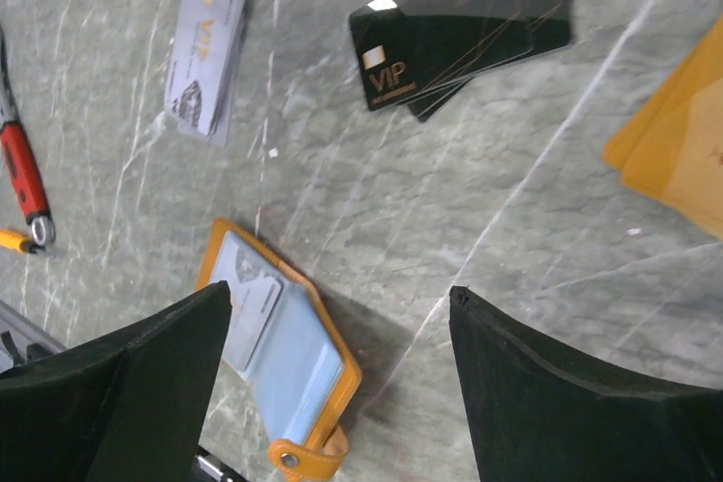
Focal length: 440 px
If the white credit card near 202,49 tows the black card near 424,49 behind it, which way is the pair heading in the image, right or left? left
Looking at a see-through print of this image from behind, is the white credit card near 202,49 to the right or left of the black card near 424,49? right
